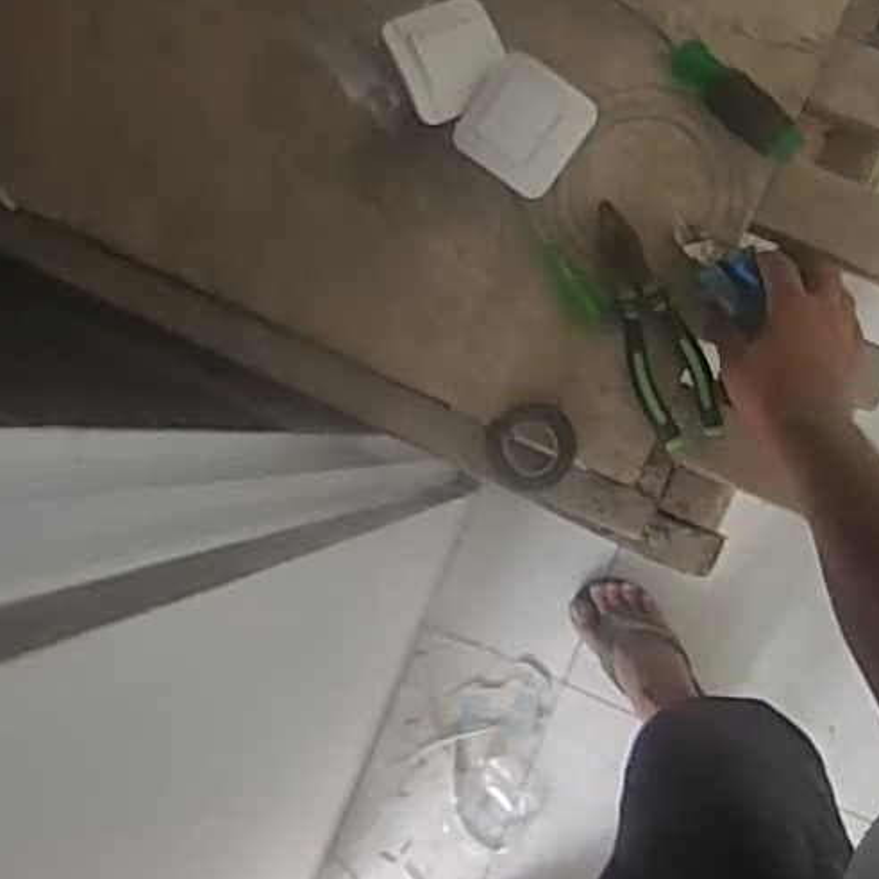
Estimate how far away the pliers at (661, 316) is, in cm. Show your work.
Edge pixels: (597, 214), (681, 438)
Actual size across the line of sight ≈ 16.7 cm
Size in pixels = √((681 − 597)² + (438 − 214)²) = 239 px
Focal length ≈ 1020 px
Distance = focal length × actual size / size in pixels = 1020 × 16.7 / 239 = 71.3 cm
